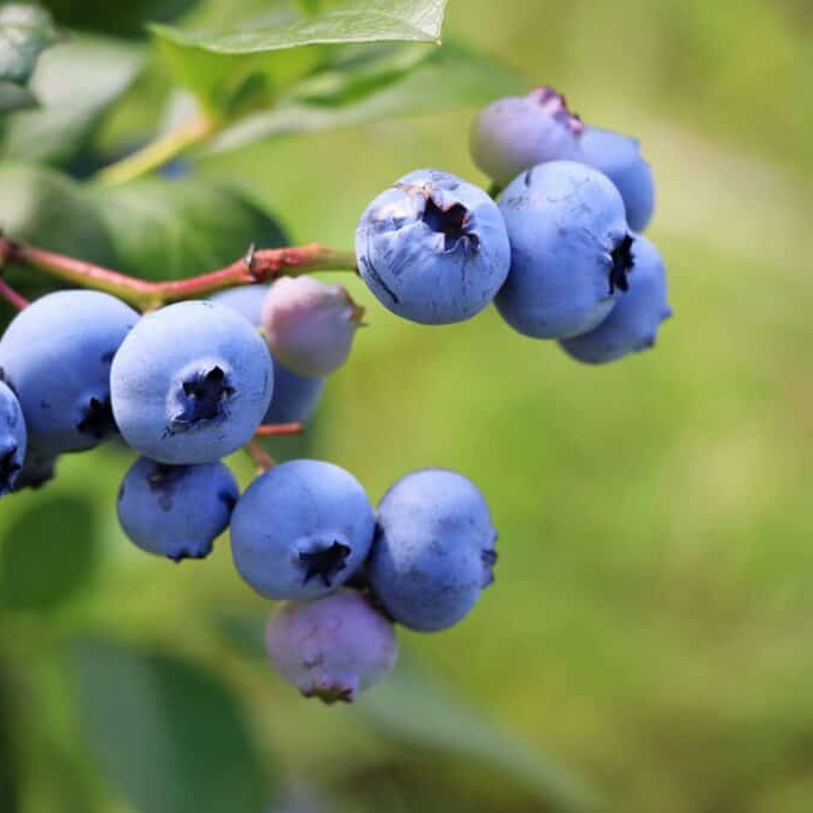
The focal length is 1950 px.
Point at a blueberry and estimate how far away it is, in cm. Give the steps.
Location: (563, 250)
Opposite edges: (556, 338), (570, 162)
Size in the image = √((570 - 556)² + (338 - 162)²) = 177 px
Physical size ≈ 1.5 cm
Depth = focal length · physical size / size in the image = 1950 · 1.5 / 177 = 16.5 cm
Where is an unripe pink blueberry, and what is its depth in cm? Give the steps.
Location: (332, 645)
Opposite edges: (267, 639), (398, 651)
Size in the image = √((398 - 267)² + (651 - 639)²) = 132 px
Physical size ≈ 1.2 cm
Depth = focal length · physical size / size in the image = 1950 · 1.2 / 132 = 17.7 cm
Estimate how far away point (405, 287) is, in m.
0.164
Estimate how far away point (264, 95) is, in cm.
24.8
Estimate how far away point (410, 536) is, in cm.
17.6
